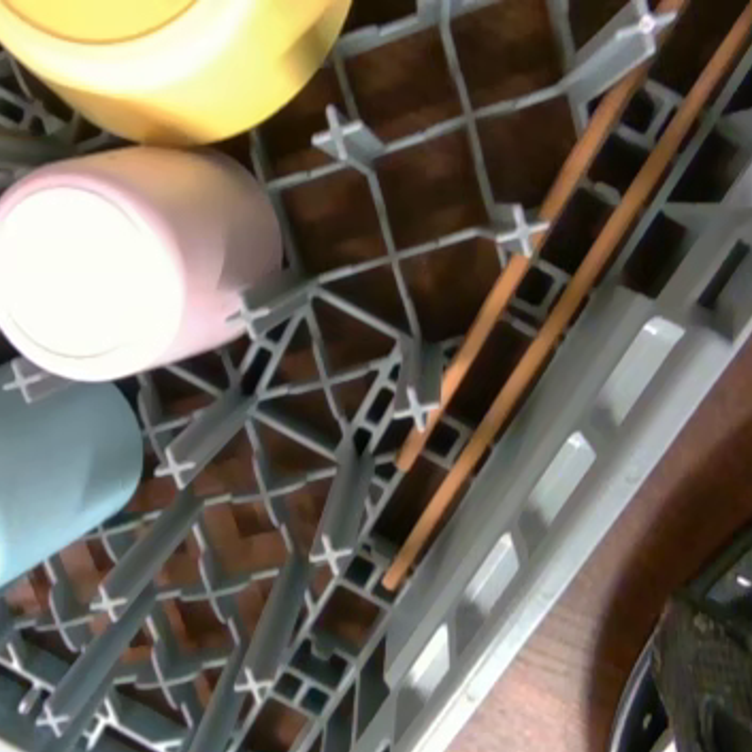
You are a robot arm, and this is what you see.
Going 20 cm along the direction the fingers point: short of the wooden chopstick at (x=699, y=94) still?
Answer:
No
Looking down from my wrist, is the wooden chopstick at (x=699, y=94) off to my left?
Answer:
No
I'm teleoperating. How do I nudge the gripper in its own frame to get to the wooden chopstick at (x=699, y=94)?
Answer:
9.9 cm to the right, 6.1 cm up, 12.6 cm forward
